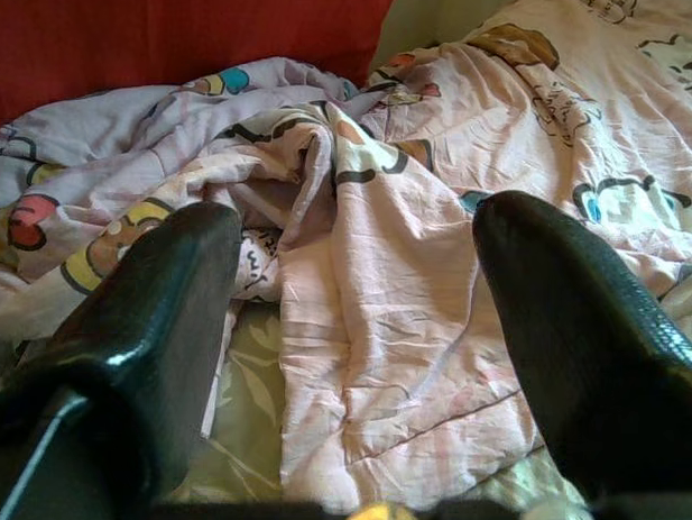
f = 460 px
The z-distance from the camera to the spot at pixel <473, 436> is twelve inches.
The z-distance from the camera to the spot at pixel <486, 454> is twelve inches.
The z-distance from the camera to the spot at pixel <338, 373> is thirteen inches.
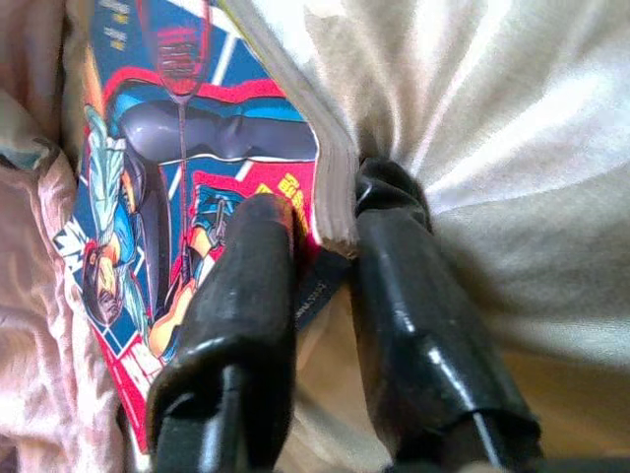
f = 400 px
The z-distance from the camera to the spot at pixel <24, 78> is ten inches.
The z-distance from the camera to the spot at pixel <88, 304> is ten inches.
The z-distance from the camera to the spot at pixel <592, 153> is three inches.
